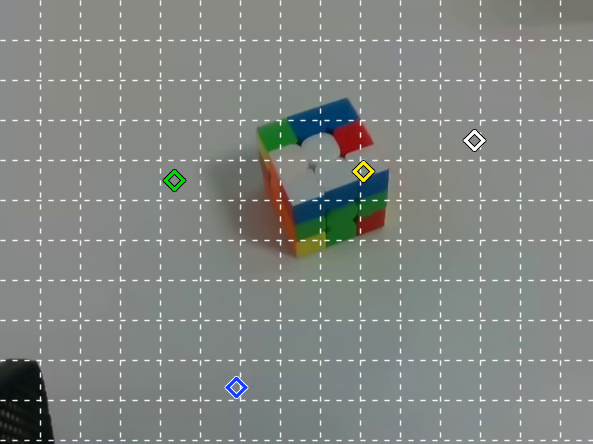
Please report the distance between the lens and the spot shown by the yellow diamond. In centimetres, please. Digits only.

38.4

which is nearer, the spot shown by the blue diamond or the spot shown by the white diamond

spot shown by the blue diamond

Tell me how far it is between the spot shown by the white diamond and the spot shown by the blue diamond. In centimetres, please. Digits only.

28.4

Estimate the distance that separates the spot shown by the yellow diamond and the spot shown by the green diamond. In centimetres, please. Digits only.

16.9

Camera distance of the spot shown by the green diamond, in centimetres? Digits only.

47.6

